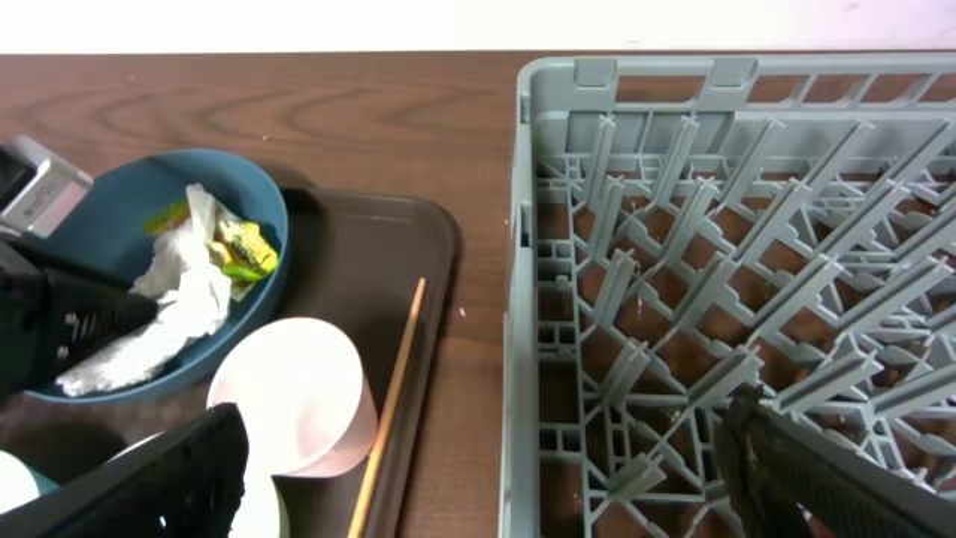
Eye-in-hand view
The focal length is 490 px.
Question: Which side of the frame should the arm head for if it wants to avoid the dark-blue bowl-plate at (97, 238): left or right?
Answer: Right.

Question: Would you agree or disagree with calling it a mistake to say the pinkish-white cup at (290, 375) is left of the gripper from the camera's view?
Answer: Disagree.

